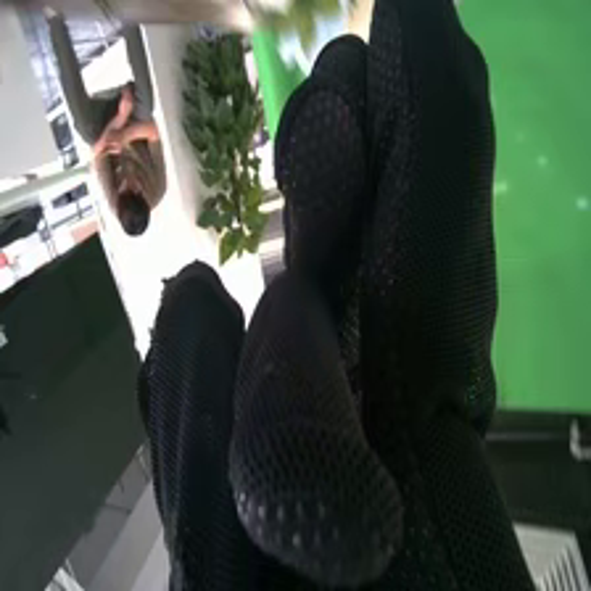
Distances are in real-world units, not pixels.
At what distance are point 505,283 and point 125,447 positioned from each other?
1.431 m

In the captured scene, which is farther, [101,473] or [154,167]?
[154,167]

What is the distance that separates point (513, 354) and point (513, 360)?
1.5 centimetres

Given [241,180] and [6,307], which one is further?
[241,180]

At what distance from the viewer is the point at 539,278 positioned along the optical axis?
119.4 cm

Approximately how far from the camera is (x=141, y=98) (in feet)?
6.391

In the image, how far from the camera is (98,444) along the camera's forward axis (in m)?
0.744

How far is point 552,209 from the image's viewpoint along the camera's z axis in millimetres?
1112

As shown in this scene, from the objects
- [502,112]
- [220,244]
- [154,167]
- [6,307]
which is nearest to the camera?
[6,307]

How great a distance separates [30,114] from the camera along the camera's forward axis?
1.639 m

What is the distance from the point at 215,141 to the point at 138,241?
1.052 metres

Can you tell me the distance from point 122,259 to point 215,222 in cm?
110.6

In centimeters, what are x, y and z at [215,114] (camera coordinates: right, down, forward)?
(-76.4, -92.2, 272.8)

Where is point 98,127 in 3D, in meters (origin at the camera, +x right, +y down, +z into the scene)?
(-1.280, -0.598, 1.897)

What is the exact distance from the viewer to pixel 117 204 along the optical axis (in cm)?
196.8

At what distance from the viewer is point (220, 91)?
277.6 centimetres

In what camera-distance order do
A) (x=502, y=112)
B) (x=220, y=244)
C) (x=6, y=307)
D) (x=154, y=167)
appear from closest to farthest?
1. (x=6, y=307)
2. (x=502, y=112)
3. (x=154, y=167)
4. (x=220, y=244)

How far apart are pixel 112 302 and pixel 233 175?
230.2cm

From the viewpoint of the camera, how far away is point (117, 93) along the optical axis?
2008 mm

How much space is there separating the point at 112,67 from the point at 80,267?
246.1 centimetres

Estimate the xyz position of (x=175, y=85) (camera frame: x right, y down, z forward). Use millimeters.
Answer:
(-1131, -1076, 2729)

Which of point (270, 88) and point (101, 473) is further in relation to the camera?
point (270, 88)

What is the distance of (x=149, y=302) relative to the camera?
323.9 centimetres
